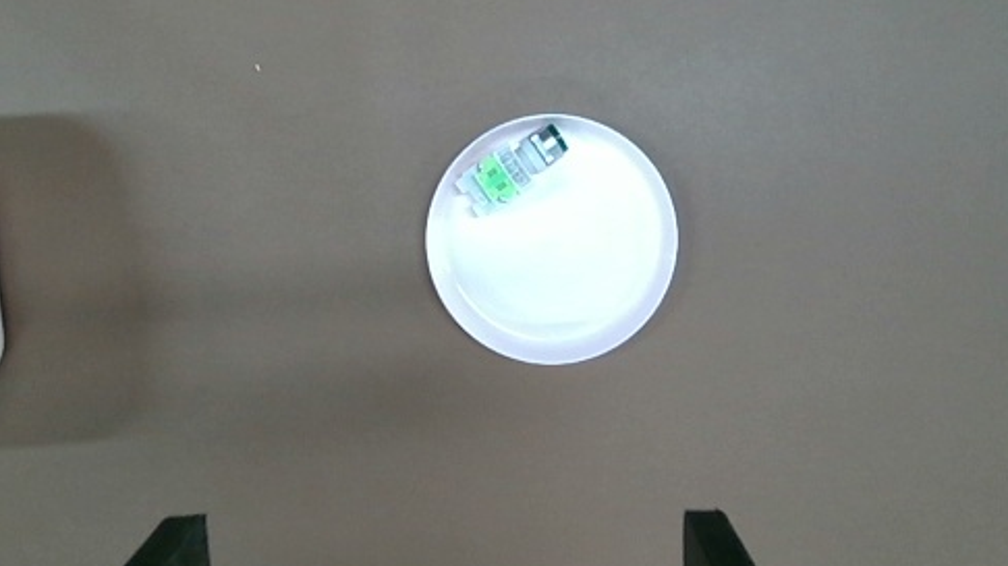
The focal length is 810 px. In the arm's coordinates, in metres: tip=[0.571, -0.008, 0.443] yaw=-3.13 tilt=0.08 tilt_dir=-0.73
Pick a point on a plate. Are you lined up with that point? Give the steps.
Plate: at (558, 274)
Where the gripper would land: (514, 276)
Gap right in the picture ≈ 0.033 m
Gap up in the picture ≈ 0.002 m
Picture right, in the arm's axes = (cos(yaw), sin(yaw)) = (cos(-3.13), sin(-3.13)) = (-1.000, -0.012)
Picture up, in the arm's axes = (-sin(yaw), cos(yaw)) = (0.012, -1.000)
Move = gap right × picture right + gap up × picture up = 0.033 × (-1.000, -0.012) + 0.002 × (0.012, -1.000) = (-0.033, -0.002) m
New position = tip + move = (0.571, -0.008) + (-0.033, -0.002) = (0.538, -0.010) m
Distance to move = √((-0.033)² + (-0.002)²) = 0.033 m
Lined up (within 0.02 m)? 0.033 ≥ 0.02, so no
